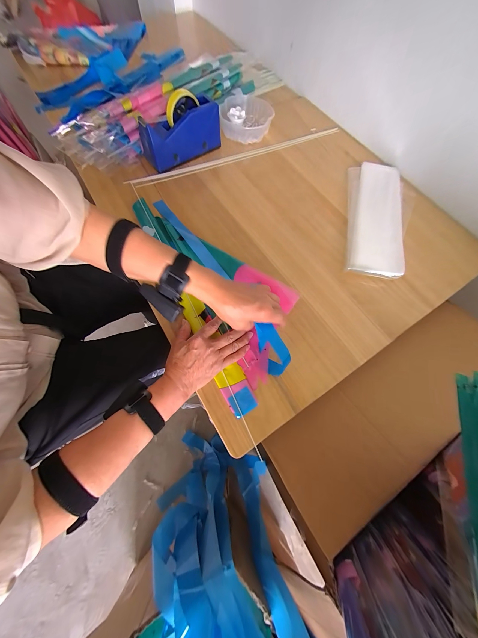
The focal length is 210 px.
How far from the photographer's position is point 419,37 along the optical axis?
0.65 m

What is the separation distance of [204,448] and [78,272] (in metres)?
0.70

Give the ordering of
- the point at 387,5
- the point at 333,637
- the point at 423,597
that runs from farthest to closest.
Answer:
the point at 387,5 → the point at 333,637 → the point at 423,597

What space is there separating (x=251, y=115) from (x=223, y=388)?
799 millimetres

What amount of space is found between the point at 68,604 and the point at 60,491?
0.83 meters

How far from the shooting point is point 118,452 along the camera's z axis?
25.5cm

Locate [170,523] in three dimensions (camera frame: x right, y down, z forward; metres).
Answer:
(-0.154, 0.462, 0.466)

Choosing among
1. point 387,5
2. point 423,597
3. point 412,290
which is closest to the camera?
point 423,597

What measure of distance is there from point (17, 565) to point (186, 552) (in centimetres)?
36.4

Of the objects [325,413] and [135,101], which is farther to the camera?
[135,101]

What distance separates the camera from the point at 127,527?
0.68 meters

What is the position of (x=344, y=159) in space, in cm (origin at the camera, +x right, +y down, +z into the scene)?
(31.2, -47.0, 60.9)

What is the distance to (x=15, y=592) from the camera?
1.998 feet

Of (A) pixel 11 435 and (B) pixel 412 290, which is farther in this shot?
(B) pixel 412 290

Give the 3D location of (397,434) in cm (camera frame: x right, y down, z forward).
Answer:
(29.1, 21.1, 37.9)

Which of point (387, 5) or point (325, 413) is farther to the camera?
point (387, 5)

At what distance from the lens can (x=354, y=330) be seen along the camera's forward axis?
1.370ft

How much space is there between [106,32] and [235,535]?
1.70 metres

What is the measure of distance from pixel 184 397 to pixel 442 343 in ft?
1.86

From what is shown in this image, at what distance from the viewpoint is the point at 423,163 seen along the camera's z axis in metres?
0.55

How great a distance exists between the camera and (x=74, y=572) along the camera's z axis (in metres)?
0.64

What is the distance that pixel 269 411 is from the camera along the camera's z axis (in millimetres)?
355

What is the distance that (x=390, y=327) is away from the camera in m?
0.42
